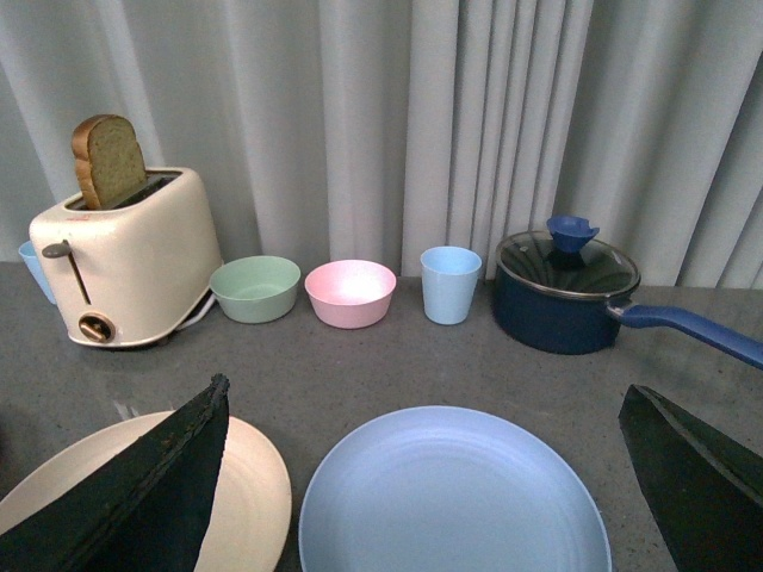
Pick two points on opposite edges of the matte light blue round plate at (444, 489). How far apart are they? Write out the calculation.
Physical size ≈ 21.4 cm
Opposite edges: (308, 489), (585, 489)
Apparent size = 585 - 308 = 277 px
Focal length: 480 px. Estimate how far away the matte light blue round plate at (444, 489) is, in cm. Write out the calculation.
Distance = focal length · physical size / apparent size = 480 · 21.4 / 277 = 37.1 cm
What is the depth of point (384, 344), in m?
0.56
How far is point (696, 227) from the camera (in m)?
0.65
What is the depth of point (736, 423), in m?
0.46
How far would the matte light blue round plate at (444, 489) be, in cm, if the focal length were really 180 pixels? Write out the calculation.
Distance = focal length · physical size / apparent size = 180 · 21.4 / 277 = 13.9 cm
